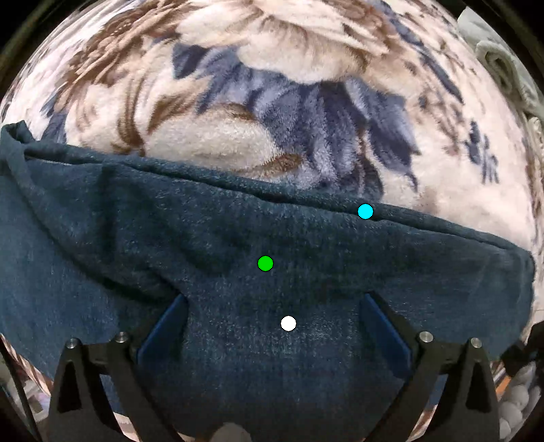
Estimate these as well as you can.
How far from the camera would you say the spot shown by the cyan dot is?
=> Roughly 9.3 centimetres
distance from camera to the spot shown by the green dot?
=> Roughly 9.1 centimetres
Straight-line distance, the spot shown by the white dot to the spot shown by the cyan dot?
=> Roughly 6.5 centimetres
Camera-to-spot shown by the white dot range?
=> Roughly 9.2 centimetres
